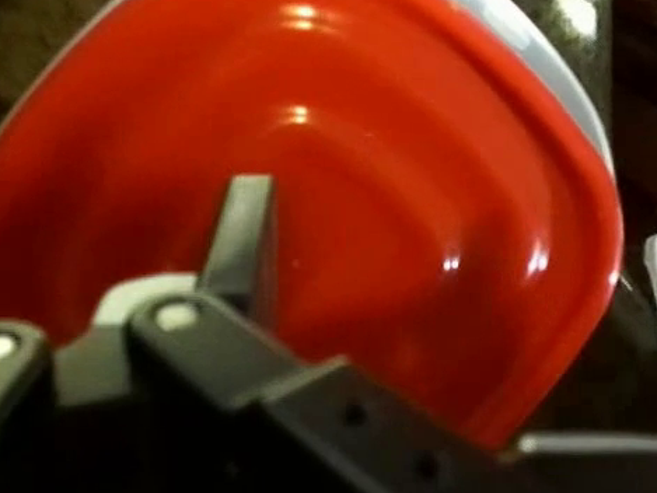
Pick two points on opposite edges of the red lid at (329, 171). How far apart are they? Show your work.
Actual size ≈ 15.5 cm
Opposite edges: (11, 116), (620, 222)
Size in the image = sqrt((620 - 11)^2 + (222 - 116)^2) = 618 px
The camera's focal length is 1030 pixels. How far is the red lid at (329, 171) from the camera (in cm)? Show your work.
Depth = focal length * actual size / size in the image = 1030 * 15.5 / 618 = 25.8 cm
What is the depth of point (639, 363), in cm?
39.8
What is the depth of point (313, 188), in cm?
25.8
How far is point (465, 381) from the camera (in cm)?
27.9
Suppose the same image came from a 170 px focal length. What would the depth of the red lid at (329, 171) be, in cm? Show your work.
Depth = focal length * actual size / size in the image = 170 * 15.5 / 618 = 4.3 cm
